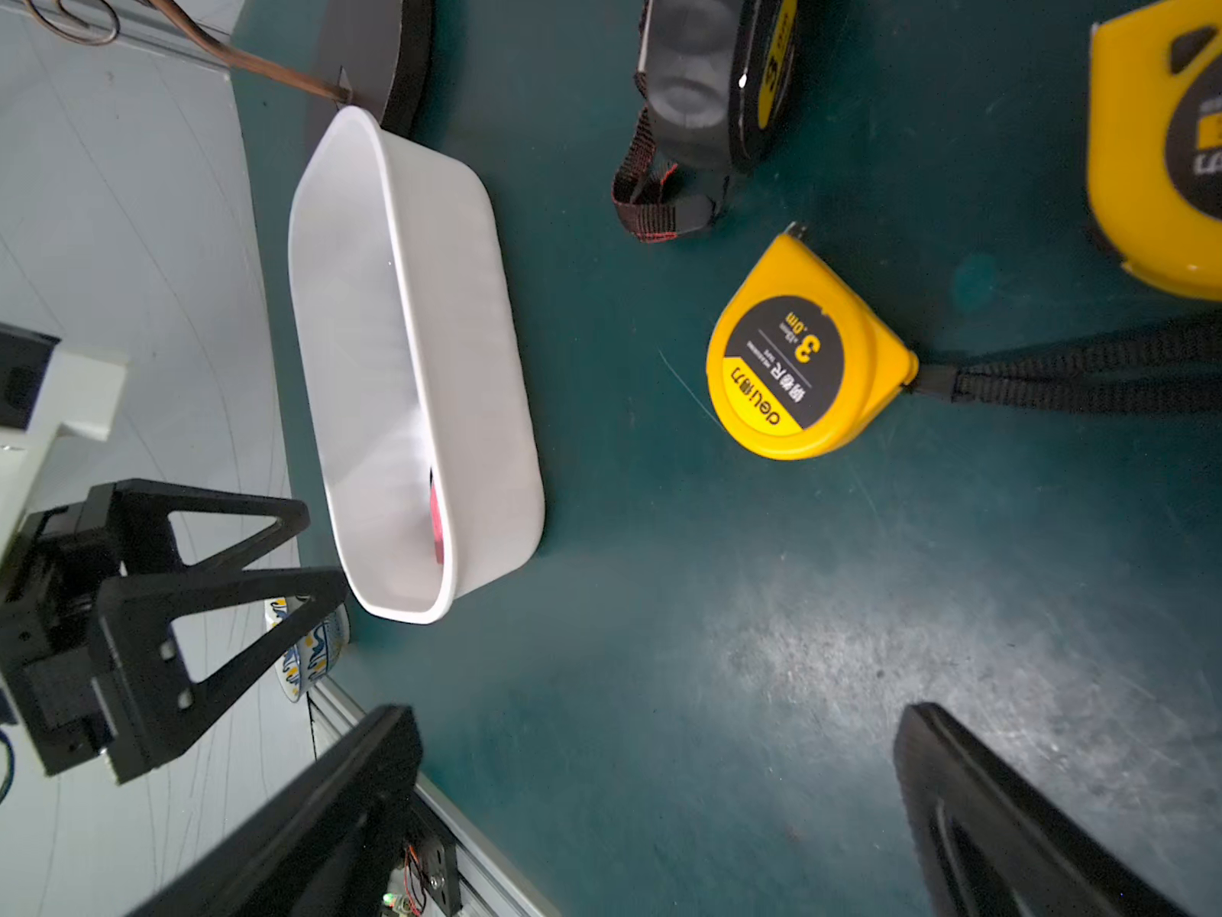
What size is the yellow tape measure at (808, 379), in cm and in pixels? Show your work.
Physical size ≈ 5.6 cm
Opposite edges: (732, 300), (859, 432)
Size in pixels = √((859 − 732)² + (432 − 300)²) = 183 px
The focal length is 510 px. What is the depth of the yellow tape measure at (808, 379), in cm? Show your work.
Distance from the camera = focal length × physical size ÷ size in pixels = 510 × 5.6 ÷ 183 = 15.6 cm
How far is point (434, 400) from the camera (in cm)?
23.1
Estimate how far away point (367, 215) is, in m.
0.340
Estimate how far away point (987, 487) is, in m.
0.149
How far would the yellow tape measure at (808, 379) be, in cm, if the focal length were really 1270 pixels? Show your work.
Distance from the camera = focal length × physical size ÷ size in pixels = 1270 × 5.6 ÷ 183 = 38.9 cm
